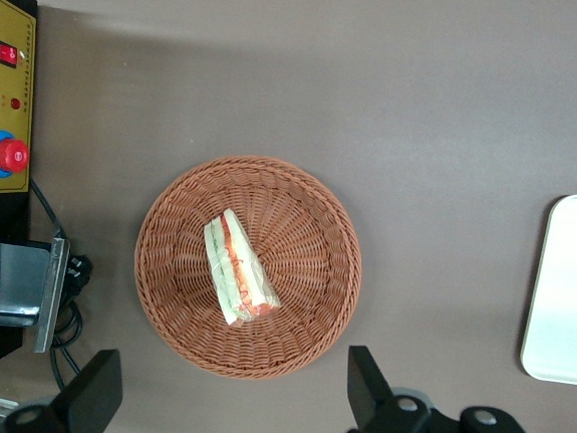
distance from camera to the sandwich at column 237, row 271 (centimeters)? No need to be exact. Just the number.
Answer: 48
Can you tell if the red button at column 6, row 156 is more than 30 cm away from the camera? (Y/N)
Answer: Y
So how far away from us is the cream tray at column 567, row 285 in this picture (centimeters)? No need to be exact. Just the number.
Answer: 53
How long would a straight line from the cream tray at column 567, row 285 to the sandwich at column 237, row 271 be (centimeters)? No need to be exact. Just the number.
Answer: 45
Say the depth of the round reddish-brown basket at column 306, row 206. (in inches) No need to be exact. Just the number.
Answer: 21
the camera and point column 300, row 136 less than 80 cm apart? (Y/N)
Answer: Y
